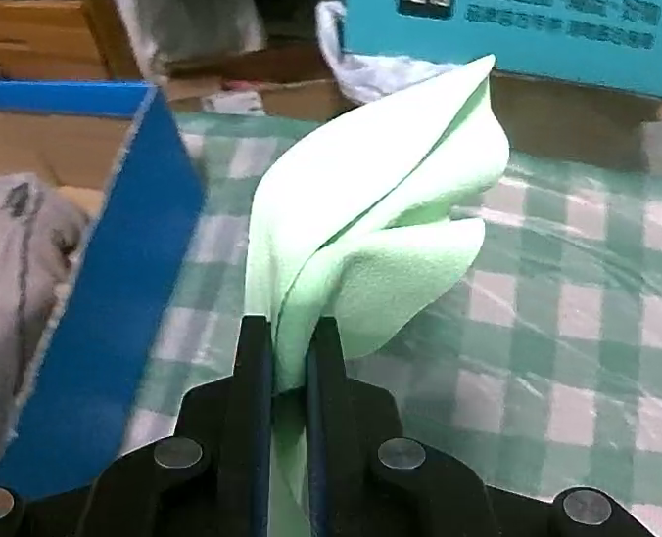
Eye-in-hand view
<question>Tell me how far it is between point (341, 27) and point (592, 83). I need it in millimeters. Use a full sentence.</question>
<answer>Point (341, 27) and point (592, 83) are 255mm apart.</answer>
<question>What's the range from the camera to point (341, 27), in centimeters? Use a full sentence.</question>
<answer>Point (341, 27) has a depth from the camera of 55.9cm.</answer>
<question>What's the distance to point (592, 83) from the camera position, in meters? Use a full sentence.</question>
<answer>Looking through the camera, point (592, 83) is about 0.526m away.</answer>
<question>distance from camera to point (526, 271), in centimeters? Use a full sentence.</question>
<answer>The camera sees point (526, 271) at a depth of 38.5cm.</answer>
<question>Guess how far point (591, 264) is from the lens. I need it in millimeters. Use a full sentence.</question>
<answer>In camera coordinates, point (591, 264) has a depth of 382mm.</answer>
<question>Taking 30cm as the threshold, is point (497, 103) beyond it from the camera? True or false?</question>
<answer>True</answer>
